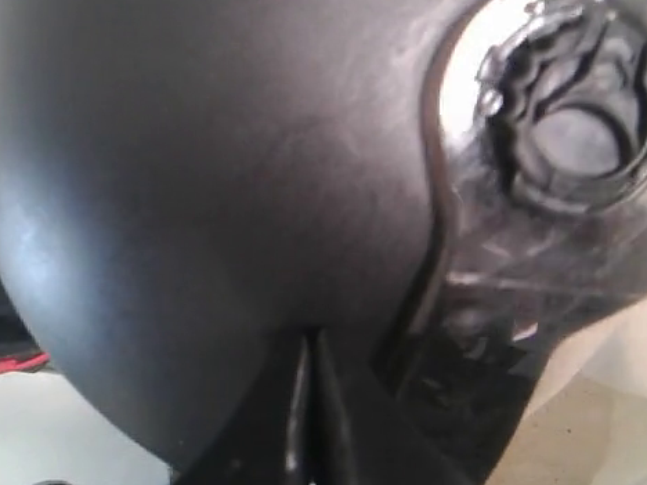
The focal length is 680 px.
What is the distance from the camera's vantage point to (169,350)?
120 millimetres

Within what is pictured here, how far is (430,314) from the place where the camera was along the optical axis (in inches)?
4.54

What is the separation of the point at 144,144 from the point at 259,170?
0.019m

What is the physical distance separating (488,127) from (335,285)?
0.118 feet

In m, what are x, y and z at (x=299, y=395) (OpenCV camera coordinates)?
(-0.003, 0.021, 0.094)

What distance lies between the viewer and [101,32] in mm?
108

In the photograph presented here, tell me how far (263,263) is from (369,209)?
20mm

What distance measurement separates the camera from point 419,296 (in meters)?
0.115

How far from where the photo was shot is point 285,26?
0.346 feet

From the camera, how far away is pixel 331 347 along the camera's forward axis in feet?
0.352

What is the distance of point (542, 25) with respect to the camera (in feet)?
0.341

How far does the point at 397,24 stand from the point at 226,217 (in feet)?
0.137

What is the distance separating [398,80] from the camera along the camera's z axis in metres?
0.108

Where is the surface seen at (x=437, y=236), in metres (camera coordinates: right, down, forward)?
(0.019, -0.001, 0.113)

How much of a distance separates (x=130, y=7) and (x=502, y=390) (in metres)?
0.089

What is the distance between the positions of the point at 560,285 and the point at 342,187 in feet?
0.132

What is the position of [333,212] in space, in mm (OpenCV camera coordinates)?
(2, -5, 112)

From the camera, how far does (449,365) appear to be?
0.385ft
